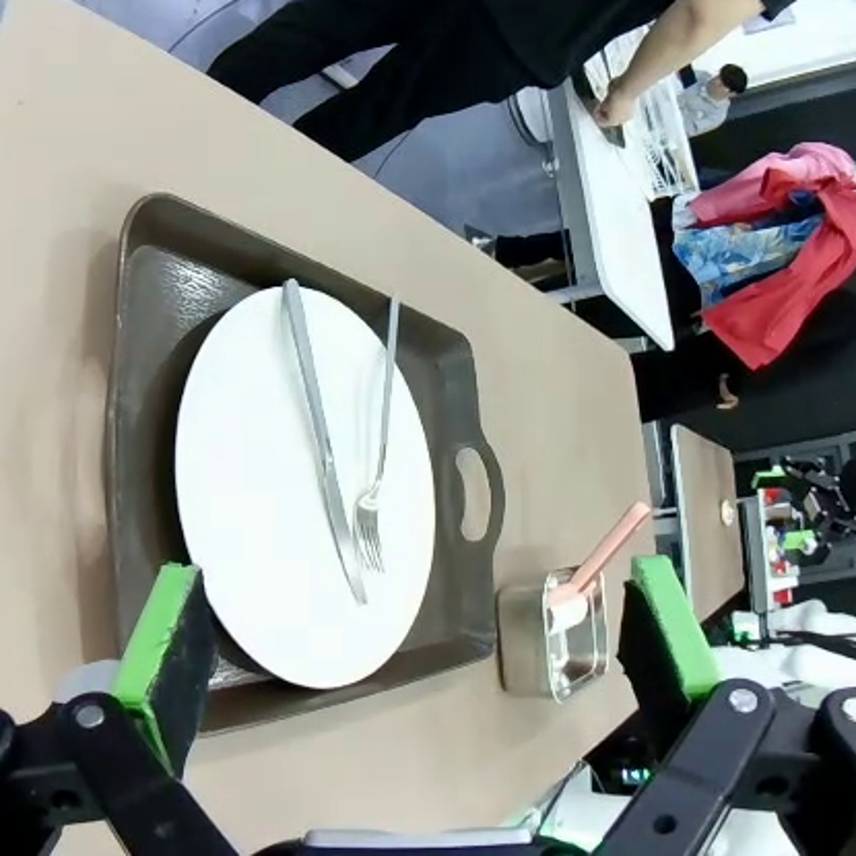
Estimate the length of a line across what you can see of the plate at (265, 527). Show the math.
True size ≈ 25.1 cm
Edge pixels: (305, 289), (305, 685)
Size in the image = 685 - 289 = 396 px
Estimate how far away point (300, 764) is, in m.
0.426
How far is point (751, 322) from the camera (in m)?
1.856
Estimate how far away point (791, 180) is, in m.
1.913
